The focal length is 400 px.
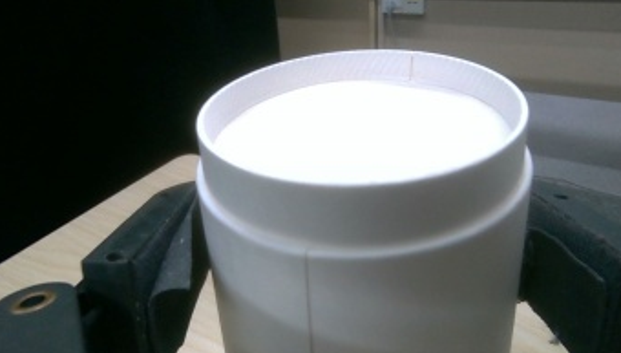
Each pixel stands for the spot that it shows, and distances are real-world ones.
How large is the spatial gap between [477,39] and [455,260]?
161.9cm

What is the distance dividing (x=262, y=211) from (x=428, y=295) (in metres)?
0.029

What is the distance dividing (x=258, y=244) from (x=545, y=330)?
33.0 centimetres

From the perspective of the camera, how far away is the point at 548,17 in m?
1.302

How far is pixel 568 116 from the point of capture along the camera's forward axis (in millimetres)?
1866

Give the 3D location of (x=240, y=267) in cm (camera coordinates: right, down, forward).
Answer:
(-1.2, 1.6, 6.8)

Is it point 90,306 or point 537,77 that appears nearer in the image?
point 90,306

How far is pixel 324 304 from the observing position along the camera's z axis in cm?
6.2

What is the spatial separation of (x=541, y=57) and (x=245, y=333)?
160.9 centimetres

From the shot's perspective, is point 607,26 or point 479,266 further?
point 607,26

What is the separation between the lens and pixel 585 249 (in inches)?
2.83

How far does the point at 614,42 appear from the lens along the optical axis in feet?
4.060

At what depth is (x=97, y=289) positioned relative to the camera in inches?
2.63

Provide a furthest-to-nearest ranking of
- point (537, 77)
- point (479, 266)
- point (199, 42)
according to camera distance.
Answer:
1. point (537, 77)
2. point (199, 42)
3. point (479, 266)

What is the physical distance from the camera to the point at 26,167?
0.792m

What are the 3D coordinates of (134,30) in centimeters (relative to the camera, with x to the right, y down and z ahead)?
(-42.7, -35.5, 96.7)

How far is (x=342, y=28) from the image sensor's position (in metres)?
1.718

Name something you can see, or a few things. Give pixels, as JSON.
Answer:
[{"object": "upside-down white paper cup", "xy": [362, 167]}]
